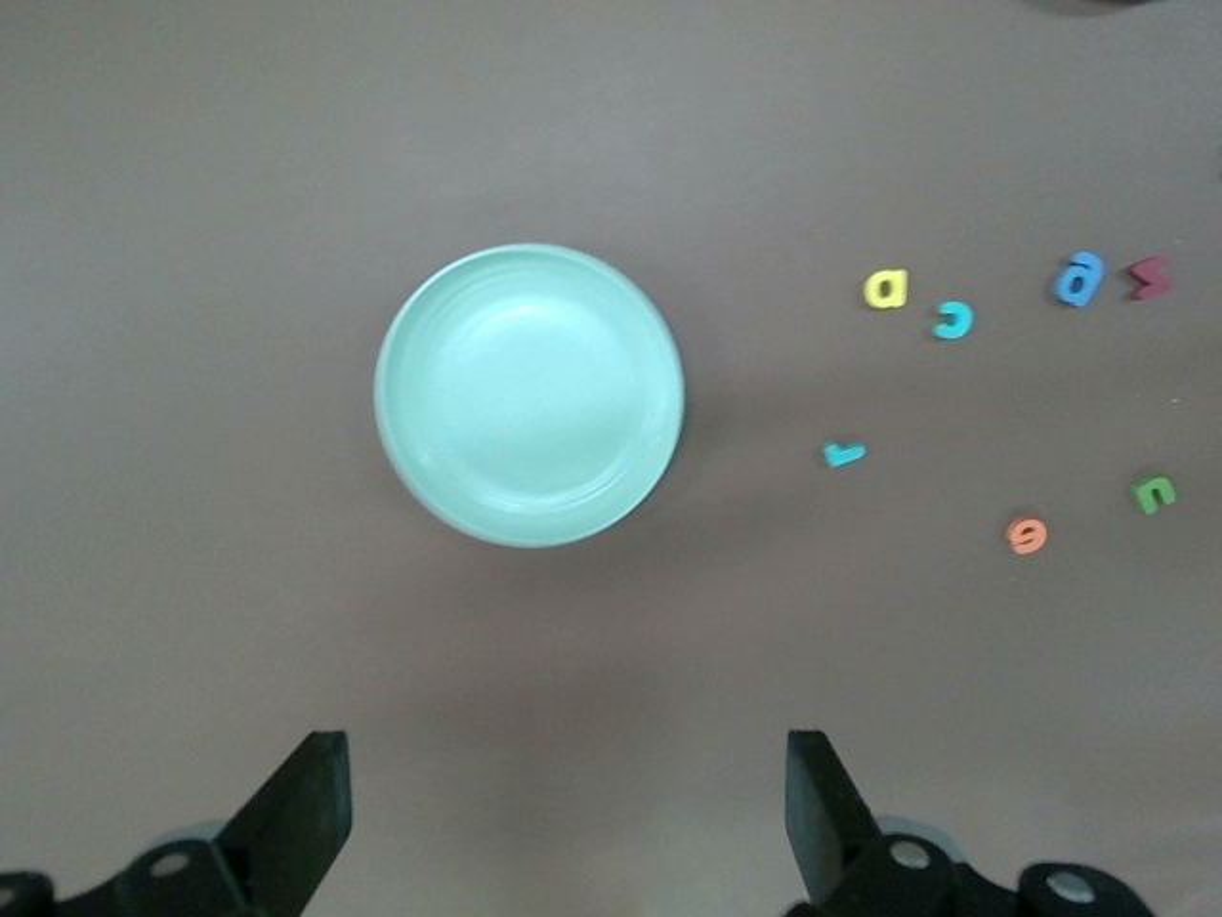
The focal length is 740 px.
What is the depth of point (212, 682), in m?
0.552
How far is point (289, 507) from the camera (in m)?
0.520
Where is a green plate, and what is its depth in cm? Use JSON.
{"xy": [527, 383], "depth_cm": 49.6}
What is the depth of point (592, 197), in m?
0.474
